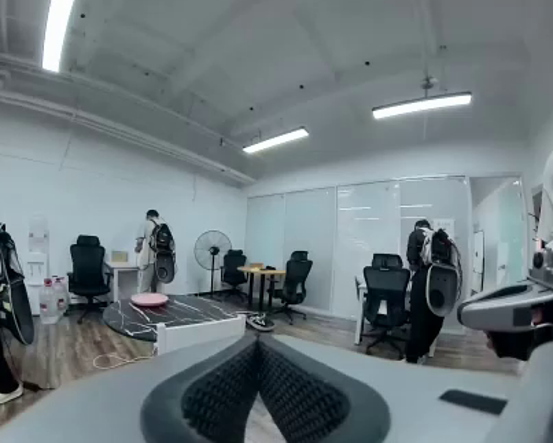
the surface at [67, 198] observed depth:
214 cm
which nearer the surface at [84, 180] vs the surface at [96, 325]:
the surface at [96, 325]
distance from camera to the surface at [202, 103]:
343 cm
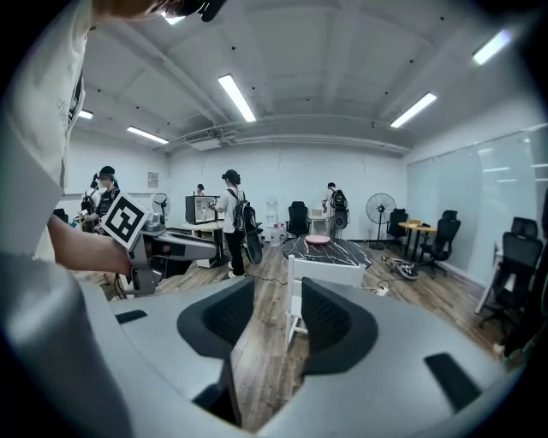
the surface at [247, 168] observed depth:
363 cm
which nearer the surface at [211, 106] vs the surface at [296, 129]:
the surface at [211, 106]
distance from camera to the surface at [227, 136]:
309 cm
